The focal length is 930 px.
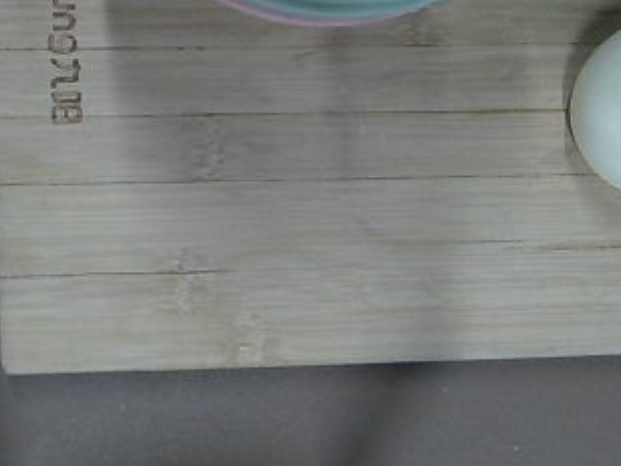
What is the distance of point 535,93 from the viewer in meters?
0.326

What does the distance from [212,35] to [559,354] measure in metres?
0.163

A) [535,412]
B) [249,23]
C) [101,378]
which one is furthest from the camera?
[535,412]

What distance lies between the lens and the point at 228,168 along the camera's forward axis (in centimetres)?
31.1

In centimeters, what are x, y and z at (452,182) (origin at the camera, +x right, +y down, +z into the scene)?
(4.8, -1.7, 32.5)

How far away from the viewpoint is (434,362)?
34.6 centimetres

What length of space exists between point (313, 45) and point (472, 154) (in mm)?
66

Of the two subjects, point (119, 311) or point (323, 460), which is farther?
point (323, 460)

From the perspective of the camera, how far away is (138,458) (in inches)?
13.11

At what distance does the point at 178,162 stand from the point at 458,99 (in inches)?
3.82

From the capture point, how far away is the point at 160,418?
0.332 m

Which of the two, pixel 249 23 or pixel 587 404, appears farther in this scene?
pixel 587 404

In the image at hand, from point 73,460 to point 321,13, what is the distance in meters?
0.188

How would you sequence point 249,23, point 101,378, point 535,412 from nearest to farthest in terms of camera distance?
point 249,23 < point 101,378 < point 535,412

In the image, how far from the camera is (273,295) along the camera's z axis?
320 millimetres

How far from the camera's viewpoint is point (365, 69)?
1.032 feet

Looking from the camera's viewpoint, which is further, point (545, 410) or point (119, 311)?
point (545, 410)

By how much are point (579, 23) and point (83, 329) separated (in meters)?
0.197

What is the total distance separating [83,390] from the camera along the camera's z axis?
0.326 metres

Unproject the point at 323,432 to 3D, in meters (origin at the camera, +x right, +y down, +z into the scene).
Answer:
(0.004, 0.071, 0.343)

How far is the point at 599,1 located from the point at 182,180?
0.154 m

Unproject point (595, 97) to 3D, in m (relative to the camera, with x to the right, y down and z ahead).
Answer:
(0.091, -0.044, 0.311)

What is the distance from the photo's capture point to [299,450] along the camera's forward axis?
0.342 metres
